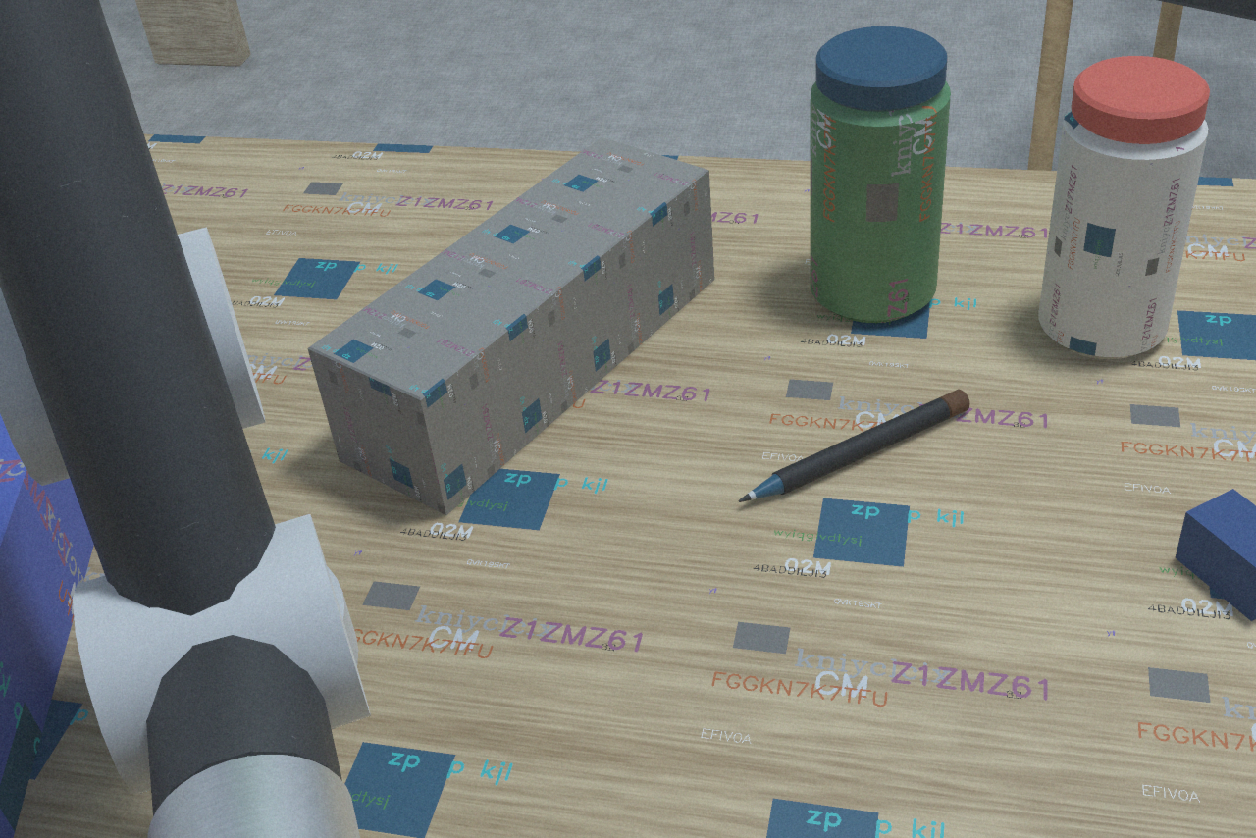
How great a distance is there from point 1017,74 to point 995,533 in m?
1.86

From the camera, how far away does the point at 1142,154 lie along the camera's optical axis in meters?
0.61

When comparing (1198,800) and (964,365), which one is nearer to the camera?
(1198,800)

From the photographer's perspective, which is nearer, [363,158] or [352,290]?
[352,290]

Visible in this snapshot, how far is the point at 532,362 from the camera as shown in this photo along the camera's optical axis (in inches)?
25.58

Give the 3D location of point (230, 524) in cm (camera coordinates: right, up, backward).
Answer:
(-11.8, -3.1, -42.4)

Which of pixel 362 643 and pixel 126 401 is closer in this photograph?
pixel 126 401

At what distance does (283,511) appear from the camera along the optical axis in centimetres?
64.9

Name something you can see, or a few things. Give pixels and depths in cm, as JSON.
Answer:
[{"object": "box", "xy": [515, 321], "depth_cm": 63.0}]

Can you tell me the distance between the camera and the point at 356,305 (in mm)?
770

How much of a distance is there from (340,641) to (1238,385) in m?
0.45

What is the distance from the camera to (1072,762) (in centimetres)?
51.3

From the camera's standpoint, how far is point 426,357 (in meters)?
0.61

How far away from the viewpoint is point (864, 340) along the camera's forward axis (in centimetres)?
71.1

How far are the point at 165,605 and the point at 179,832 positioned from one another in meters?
0.08

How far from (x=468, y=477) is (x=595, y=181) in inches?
6.83

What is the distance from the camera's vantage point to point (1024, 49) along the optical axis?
2.36m

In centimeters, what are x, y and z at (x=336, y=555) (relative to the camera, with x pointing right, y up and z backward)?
(-12.8, -6.0, -62.4)
